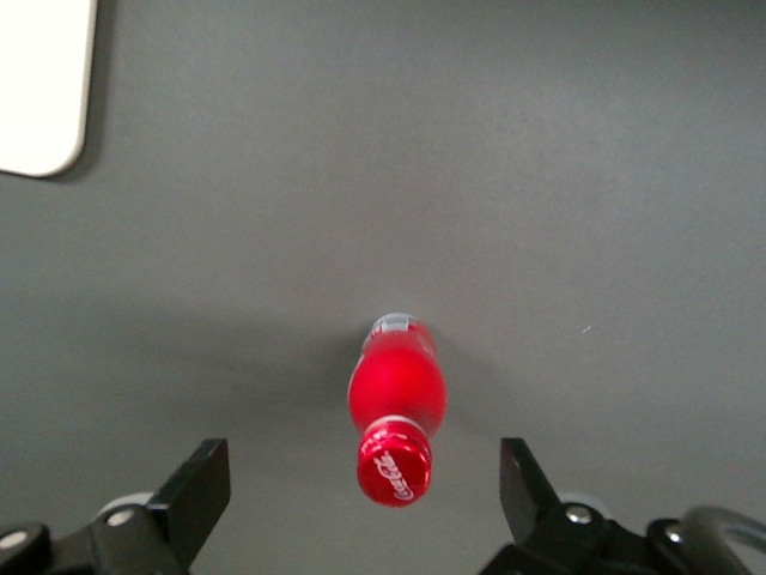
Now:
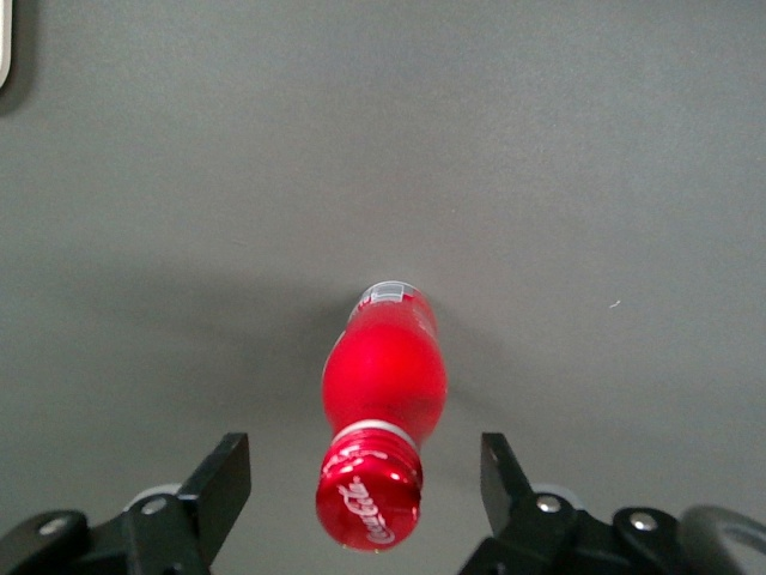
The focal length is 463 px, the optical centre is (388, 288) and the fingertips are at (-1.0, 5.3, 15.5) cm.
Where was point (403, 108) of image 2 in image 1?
[405, 170]
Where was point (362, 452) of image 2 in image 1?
[389, 434]
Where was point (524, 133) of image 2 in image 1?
[505, 189]
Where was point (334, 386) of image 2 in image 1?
[359, 395]
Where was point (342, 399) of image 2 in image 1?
[367, 404]
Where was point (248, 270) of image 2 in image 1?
[272, 306]
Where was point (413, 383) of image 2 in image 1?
[421, 392]
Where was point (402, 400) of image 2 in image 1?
[414, 404]
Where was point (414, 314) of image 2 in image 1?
[418, 340]
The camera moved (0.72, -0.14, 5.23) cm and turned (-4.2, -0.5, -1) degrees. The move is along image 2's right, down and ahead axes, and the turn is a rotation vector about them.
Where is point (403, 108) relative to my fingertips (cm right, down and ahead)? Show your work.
Match in image 1: (405, 170)
Lens distortion: small, but the parallax is too slight for a reliable depth
Depth ≈ 27.4 cm
Right of the camera = (x − centre x) × depth / focal length = (403 − 388) × 27.4 / 463 = 0.9 cm
Down from the camera = (y − centre y) × depth / focal length = (108 − 288) × 27.4 / 463 = -10.7 cm
Offset = (right, down, depth) − fingertips = (0.9, -10.7, 27.4) − (-1.0, 5.3, 15.5) = (1.9, -16.0, 11.9) cm
Would the fingertips close on that exact spot? no
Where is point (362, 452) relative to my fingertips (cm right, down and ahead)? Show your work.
Match in image 1: (389, 434)
Lens distortion: small
Corrected for the turn = (389, 434) rotated by (4.2, 0.5, 1) degrees = (391, 398)
Disparity in y = 398 − 452 = -54 px
Pixels from centre = 398 − 288 = 110 px
Depth = (focal length × move down − pixels from centre × move ahead) / disparity = (463 × (-0.14) − 110 × 5.23) / (-54) = (-64.82 − 575.3) / (-54) = -640.12 / (-54) = 11.9 cm
Right of the camera = (x − centre x) × depth / focal length = (362 − 388) × 11.9 / 463 = -0.7 cm
Down from the camera = (y − centre y) × depth / focal length = (452 − 288) × 11.9 / 463 = 4.2 cm
Offset = (right, down, depth) − fingertips = (-0.7, 4.2, 11.9) − (-1.0, 5.3, 15.5) = (0.3, -1.1, -3.6) cm
Would the fingertips close on that exact spot? maybe
